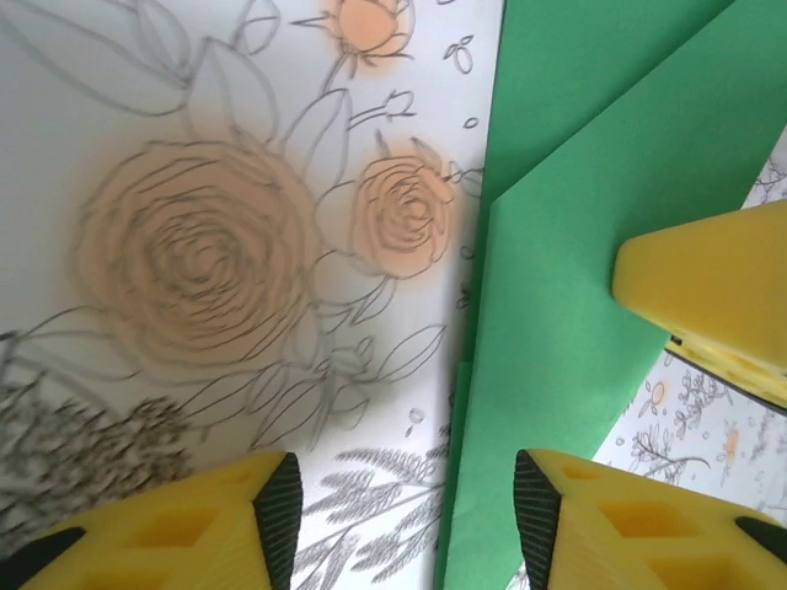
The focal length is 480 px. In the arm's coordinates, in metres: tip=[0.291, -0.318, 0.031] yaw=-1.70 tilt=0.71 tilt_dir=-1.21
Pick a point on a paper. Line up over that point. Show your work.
Paper: pixel (241, 178)
Spot straight below the gripper: (365, 444)
Error right in the picture ≈ -0.024 m
Error up in the picture ≈ 0.055 m
Picture right, in the arm's axes = (cos(yaw), sin(yaw)) = (cos(-1.70), sin(-1.70)) = (-0.129, -0.992)
Picture up, in the arm's axes = (-sin(yaw), cos(yaw)) = (0.992, -0.129)
Move = error right × picture right + error up × picture up = -0.024 × (-0.129, -0.992) + 0.055 × (0.992, -0.129) = (0.058, 0.017) m
Target = tip + move = (0.291, -0.318) + (0.058, 0.017) = (0.349, -0.301) m
Distance to move = √(0.058² + 0.017²) = 0.060 m
Already lined up (within 0.02 m)? 0.060 ≥ 0.02, so no
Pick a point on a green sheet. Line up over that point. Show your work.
Green sheet: pixel (676, 153)
Spot straight below the gripper: (365, 444)
Error right in the picture ≈ 0.088 m
Error up in the picture ≈ 0.066 m
Picture right, in the arm's axes = (cos(yaw), sin(yaw)) = (cos(-1.70), sin(-1.70)) = (-0.129, -0.992)
Picture up, in the arm's axes = (-sin(yaw), cos(yaw)) = (0.992, -0.129)
Move = error right × picture right + error up × picture up = 0.088 × (-0.129, -0.992) + 0.066 × (0.992, -0.129) = (0.054, -0.096) m
Target = tip + move = (0.291, -0.318) + (0.054, -0.096) = (0.345, -0.414) m
Distance to move = √(0.054² + (-0.096)²) = 0.110 m
Already lined up (within 0.02 m)? 0.110 ≥ 0.02, so no
